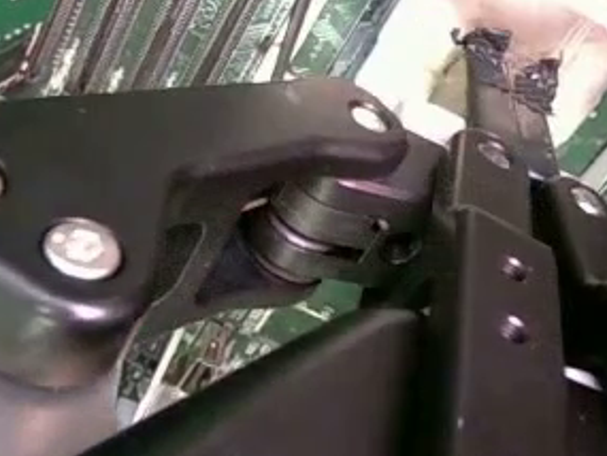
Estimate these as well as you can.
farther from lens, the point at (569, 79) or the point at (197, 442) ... the point at (569, 79)
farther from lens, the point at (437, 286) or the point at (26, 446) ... the point at (437, 286)
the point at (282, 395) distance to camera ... 7.3 centimeters
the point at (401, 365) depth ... 8.2 centimeters
